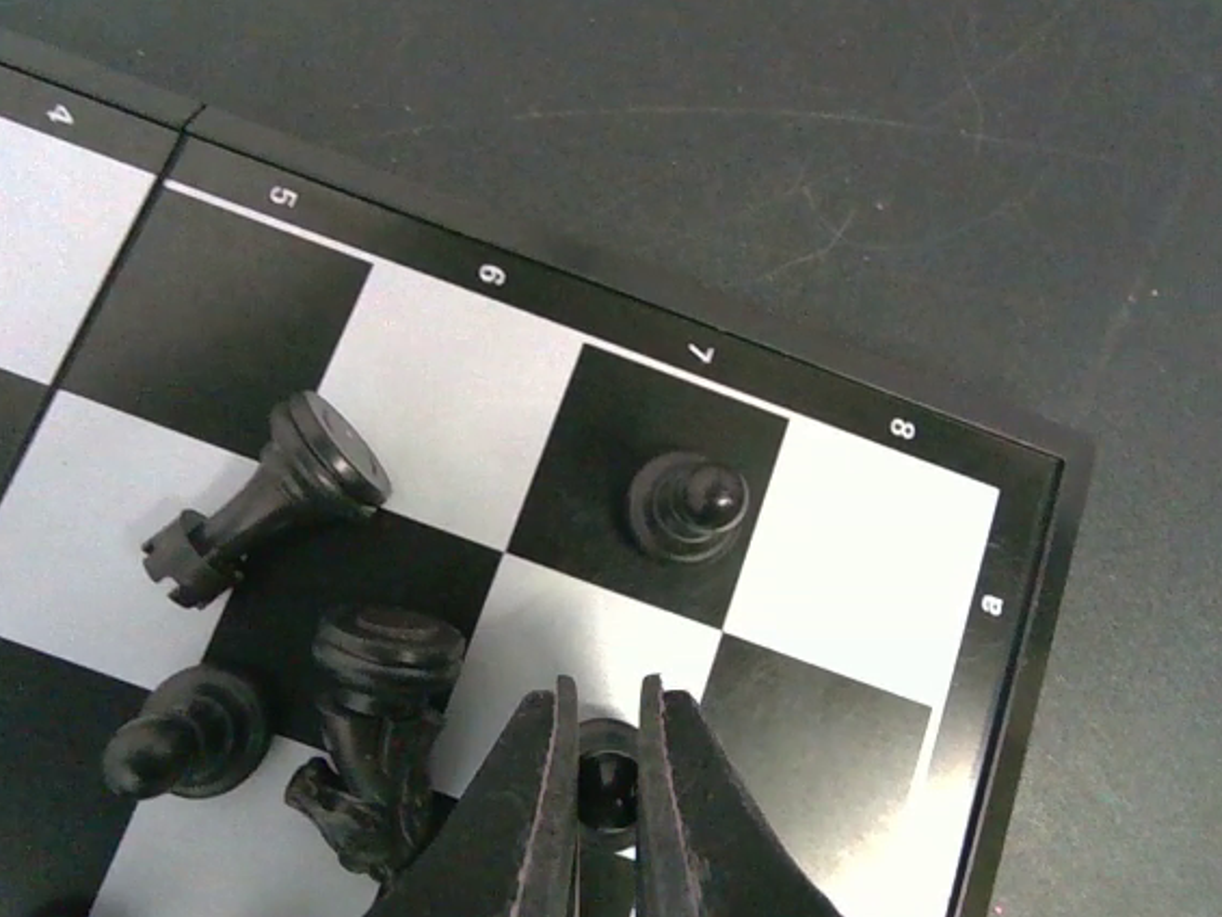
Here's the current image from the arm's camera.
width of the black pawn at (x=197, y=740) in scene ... 1.5 centimetres.
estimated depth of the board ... 11.6 centimetres.
